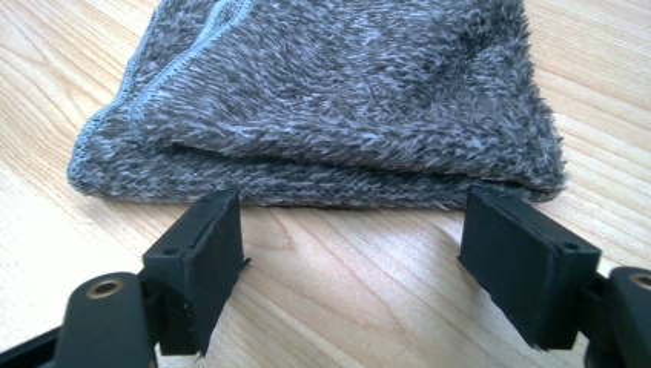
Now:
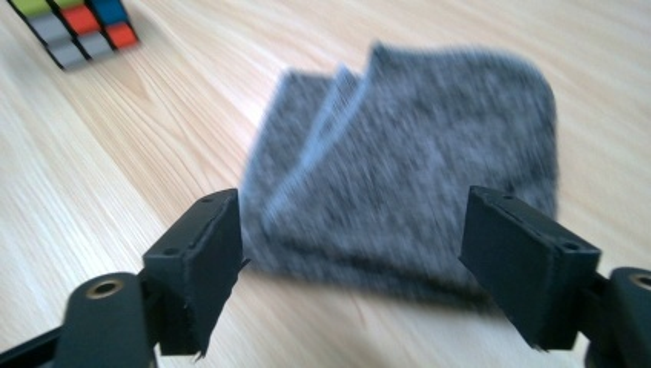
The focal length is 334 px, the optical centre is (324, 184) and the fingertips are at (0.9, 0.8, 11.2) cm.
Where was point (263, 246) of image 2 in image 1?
[136, 161]
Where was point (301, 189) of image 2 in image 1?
[184, 80]
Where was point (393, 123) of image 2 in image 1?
[312, 1]
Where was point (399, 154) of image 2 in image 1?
[322, 32]
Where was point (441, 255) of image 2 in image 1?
[385, 132]
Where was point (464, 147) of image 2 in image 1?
[403, 11]
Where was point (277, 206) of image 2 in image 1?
[146, 101]
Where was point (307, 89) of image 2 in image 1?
out of view
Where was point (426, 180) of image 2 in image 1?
[358, 55]
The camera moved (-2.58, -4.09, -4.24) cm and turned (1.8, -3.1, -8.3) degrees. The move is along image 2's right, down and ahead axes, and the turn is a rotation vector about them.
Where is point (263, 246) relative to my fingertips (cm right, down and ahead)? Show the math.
In image 1: (136, 161)
Lens distortion: small
Without the rotation = (136, 161) rotated by (-1.8, 3.1, 8.3) degrees = (164, 147)
Disparity in x = 164 - 263 = -99 px
Pixels from centre = 164 - 324 = -160 px
Depth = (focal length * move right - pixels from centre * move ahead) / disparity = (334 * (-2.58) - (-160) * (-4.24)) / (-99) = (-861.72 - 678.4) / (-99) = -1540.12 / (-99) = 15.6 cm
Right of the camera = (x - centre x) * depth / focal length = (263 - 324) * 15.6 / 334 = -2.8 cm
Down from the camera = (y - centre y) * depth / focal length = (246 - 184) * 15.6 / 334 = 2.9 cm
From the fingertips = (right, down, depth) - fingertips = (-2.8, 2.9, 15.6) - (0.9, 0.8, 11.2) = (-3.7, 2.1, 4.4) cm
Between the fingers? no
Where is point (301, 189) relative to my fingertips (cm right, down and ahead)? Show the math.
In image 1: (184, 80)
Lens distortion: small
Without the rotation = (184, 80) rotated by (-1.8, 3.1, 8.3) degrees = (221, 76)
Disparity in y = 76 - 189 = -113 px
Pixels from centre = 76 - 184 = -108 px
Depth = (focal length * move down - pixels from centre * move ahead) / disparity = (334 * (-4.09) - (-108) * (-4.24)) / (-113) = (-1366.06 - 457.92) / (-113) = -1823.98 / (-113) = 16.1 cm
Right of the camera = (x - centre x) * depth / focal length = (301 - 324) * 16.1 / 334 = -1.1 cm
Down from the camera = (y - centre y) * depth / focal length = (189 - 184) * 16.1 / 334 = 0.2 cm
From the fingertips = (right, down, depth) - fingertips = (-1.1, 0.2, 16.1) - (0.9, 0.8, 11.2) = (-2.0, -0.6, 4.9) cm
Between the fingers? no
